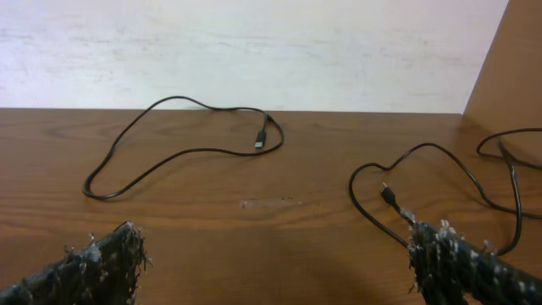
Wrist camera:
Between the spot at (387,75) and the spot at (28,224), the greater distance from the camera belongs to the spot at (387,75).
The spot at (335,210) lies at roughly 35.8 cm from the camera.
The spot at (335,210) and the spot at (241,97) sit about 34.6 cm from each other.
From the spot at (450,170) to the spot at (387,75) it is 25.6 cm.
